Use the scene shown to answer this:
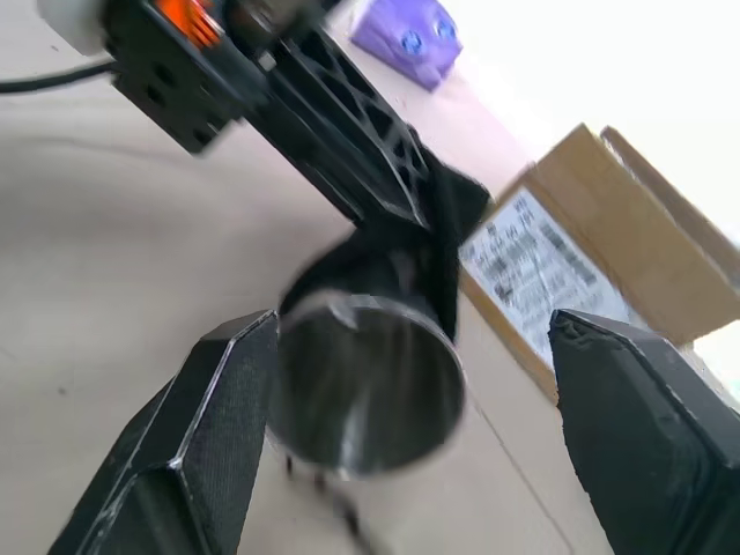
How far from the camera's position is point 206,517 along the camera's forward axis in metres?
0.062

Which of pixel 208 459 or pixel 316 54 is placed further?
pixel 316 54

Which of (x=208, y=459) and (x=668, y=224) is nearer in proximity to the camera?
(x=208, y=459)

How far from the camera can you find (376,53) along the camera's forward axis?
489 millimetres

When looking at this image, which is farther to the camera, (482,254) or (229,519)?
(482,254)

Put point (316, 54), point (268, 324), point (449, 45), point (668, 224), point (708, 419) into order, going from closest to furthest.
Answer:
point (708, 419), point (268, 324), point (316, 54), point (668, 224), point (449, 45)

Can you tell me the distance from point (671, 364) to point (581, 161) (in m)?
0.235

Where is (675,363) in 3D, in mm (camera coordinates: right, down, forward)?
(47, 13, 68)

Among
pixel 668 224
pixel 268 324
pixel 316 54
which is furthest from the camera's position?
pixel 668 224

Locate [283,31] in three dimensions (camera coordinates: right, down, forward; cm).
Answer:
(-2.2, -6.6, 11.9)

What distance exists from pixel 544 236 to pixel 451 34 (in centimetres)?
31.2

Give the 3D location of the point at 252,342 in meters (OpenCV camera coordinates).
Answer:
(-0.021, 0.012, 0.083)

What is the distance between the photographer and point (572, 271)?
0.289 metres

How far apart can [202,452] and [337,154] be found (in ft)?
0.282

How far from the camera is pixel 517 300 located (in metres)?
0.315

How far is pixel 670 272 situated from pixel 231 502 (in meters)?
0.271

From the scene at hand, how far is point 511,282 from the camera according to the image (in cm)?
31.4

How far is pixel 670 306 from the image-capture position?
0.855 feet

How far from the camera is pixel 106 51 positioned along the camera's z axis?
11.4 cm

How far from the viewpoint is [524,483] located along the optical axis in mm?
246

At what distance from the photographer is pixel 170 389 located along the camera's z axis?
0.066 metres

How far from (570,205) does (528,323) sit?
85mm

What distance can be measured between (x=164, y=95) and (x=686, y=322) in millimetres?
284
